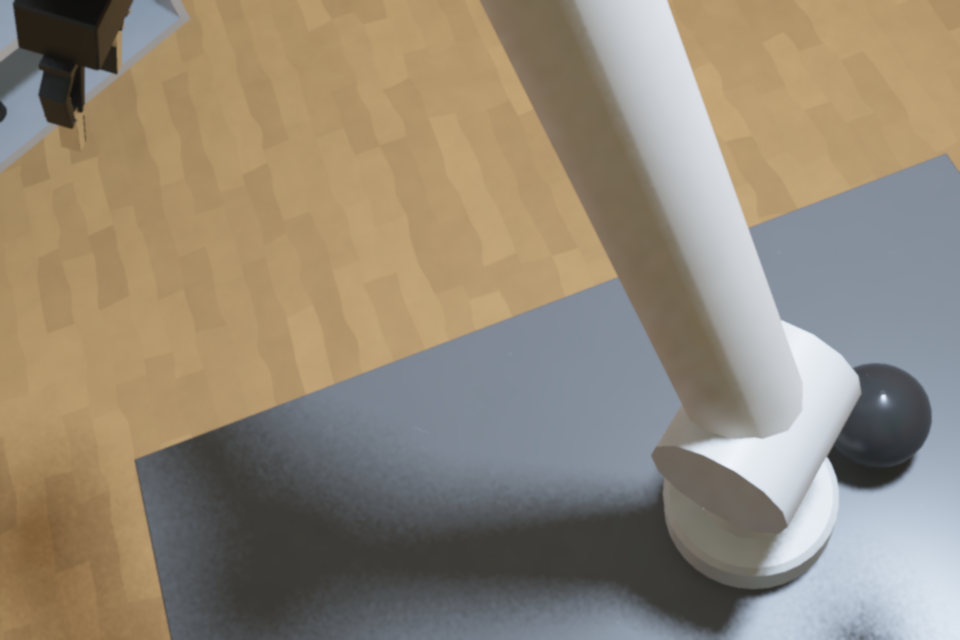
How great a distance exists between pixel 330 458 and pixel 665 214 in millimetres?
430

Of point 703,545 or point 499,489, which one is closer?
point 703,545

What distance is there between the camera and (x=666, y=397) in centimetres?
84.9

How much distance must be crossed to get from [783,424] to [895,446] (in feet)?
0.510

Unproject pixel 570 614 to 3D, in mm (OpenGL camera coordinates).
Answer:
(58, -189, -787)

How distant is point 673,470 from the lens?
0.683 metres

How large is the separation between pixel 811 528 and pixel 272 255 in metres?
1.432

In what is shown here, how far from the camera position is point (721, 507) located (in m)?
0.688

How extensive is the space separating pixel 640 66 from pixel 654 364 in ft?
1.428

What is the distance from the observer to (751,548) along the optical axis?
75.4cm

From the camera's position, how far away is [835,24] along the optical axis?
2098 millimetres

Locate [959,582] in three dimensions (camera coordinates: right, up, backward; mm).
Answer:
(296, -162, -758)

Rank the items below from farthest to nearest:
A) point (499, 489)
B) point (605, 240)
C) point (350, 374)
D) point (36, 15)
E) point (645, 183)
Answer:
point (350, 374) → point (499, 489) → point (36, 15) → point (605, 240) → point (645, 183)

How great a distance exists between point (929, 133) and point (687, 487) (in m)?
1.460

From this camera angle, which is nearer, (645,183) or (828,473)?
(645,183)

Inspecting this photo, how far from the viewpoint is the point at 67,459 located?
1929 millimetres

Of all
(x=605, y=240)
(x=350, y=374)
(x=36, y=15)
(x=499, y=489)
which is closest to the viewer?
(x=605, y=240)

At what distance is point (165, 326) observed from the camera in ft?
6.627

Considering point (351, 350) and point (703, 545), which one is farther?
point (351, 350)

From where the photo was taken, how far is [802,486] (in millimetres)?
651

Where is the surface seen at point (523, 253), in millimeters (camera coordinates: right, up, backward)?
(70, 107, -1977)

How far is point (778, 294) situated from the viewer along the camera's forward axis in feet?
2.864

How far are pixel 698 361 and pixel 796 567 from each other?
9.05 inches
